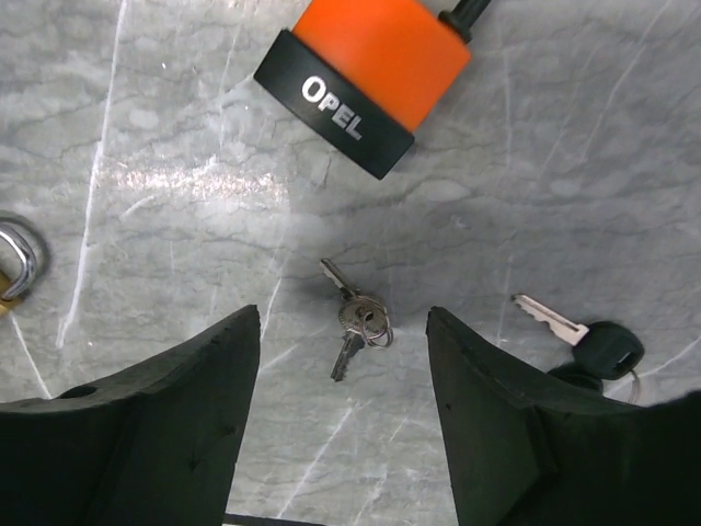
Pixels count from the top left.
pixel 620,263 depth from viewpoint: 15.2 centimeters
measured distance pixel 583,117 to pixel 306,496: 21.2 centimeters
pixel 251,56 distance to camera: 13.3 centimeters
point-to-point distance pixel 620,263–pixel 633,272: 0.6 centimeters
